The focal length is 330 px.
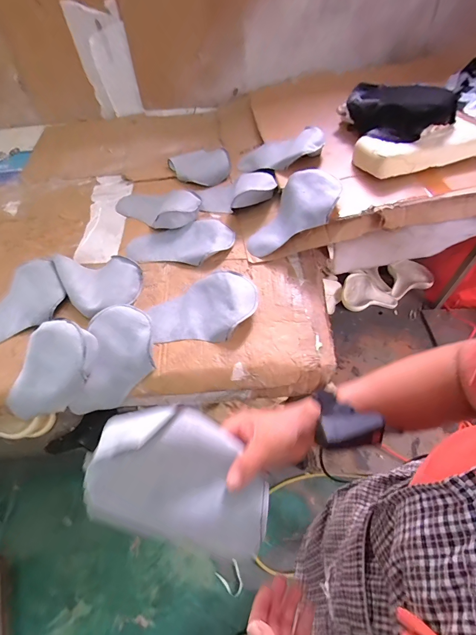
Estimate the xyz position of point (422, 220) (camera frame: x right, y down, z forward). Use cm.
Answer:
(45.8, -24.0, 81.9)

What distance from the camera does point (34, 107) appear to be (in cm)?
136.8

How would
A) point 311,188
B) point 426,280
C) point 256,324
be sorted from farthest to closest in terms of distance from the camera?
point 426,280 > point 311,188 > point 256,324

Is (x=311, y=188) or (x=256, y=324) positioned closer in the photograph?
(x=256, y=324)

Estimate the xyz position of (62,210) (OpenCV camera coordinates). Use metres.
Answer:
(-0.542, -0.329, 1.018)

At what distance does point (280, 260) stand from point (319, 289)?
0.127 m

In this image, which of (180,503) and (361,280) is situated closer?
(180,503)

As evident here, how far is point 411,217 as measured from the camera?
2.671 feet

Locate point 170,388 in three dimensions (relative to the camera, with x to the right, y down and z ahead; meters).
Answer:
(-0.140, 0.148, 0.684)

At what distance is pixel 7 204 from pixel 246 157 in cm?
78.2

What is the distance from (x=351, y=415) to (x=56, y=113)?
1669 millimetres

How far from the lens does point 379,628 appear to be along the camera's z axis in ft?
1.106

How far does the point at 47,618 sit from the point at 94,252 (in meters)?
1.159

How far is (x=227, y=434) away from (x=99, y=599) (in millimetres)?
1159

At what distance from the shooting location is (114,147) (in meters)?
1.230

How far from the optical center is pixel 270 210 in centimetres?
90.8

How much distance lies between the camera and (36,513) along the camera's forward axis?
1.232 meters

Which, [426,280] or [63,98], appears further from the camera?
[426,280]

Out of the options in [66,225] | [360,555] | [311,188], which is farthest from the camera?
[66,225]

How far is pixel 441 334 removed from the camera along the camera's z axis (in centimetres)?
148.9

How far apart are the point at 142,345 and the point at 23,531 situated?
101.1 cm

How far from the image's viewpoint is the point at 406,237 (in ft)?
2.807

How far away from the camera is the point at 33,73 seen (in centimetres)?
128.0
